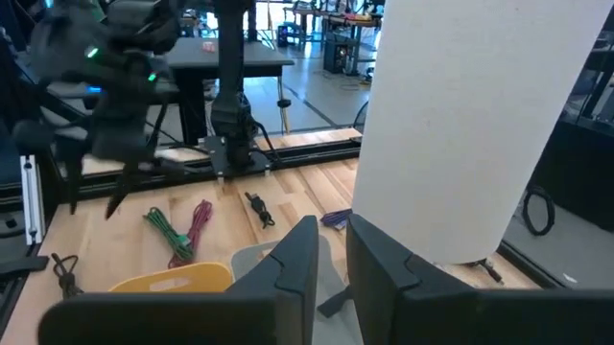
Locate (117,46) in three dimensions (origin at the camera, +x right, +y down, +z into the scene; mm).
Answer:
(-211, -145, 348)

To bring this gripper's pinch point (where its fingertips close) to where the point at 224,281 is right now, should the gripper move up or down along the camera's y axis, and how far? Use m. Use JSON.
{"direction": "down", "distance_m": 0.115}

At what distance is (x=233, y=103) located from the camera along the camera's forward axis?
638mm

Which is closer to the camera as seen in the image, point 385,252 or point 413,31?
point 385,252

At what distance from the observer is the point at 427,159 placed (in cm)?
24.8

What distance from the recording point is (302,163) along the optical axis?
777 mm

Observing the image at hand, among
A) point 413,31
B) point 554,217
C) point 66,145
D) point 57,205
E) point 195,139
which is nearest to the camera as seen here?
point 413,31

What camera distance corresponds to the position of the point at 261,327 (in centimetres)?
3.4

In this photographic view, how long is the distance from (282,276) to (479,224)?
0.255m

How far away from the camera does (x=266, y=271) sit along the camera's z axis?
0.064 metres

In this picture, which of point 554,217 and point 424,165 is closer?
point 424,165

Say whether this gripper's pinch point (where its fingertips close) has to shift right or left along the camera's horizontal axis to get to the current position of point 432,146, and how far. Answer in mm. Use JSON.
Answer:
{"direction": "right", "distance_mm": 90}

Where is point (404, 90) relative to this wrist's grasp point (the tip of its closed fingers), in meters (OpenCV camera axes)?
(0.067, -0.084, 0.131)

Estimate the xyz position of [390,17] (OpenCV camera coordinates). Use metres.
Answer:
(0.065, -0.117, 0.229)

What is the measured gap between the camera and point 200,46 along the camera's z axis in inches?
52.06

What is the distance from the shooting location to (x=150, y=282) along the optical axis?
0.371 metres

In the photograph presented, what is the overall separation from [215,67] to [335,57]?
390.1 cm

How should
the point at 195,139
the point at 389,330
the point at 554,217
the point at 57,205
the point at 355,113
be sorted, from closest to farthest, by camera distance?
the point at 389,330, the point at 57,205, the point at 195,139, the point at 554,217, the point at 355,113

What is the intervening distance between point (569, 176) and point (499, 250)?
1870 millimetres

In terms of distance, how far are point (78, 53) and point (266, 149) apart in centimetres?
52.2

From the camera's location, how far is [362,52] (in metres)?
4.790

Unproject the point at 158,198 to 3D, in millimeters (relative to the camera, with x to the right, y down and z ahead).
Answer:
(-298, 50, 634)

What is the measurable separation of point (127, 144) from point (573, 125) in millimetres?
2331

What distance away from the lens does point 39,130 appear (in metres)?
0.344

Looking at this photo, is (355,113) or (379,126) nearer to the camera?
(379,126)

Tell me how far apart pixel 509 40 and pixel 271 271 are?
0.218m

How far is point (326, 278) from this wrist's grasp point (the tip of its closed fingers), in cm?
35.5
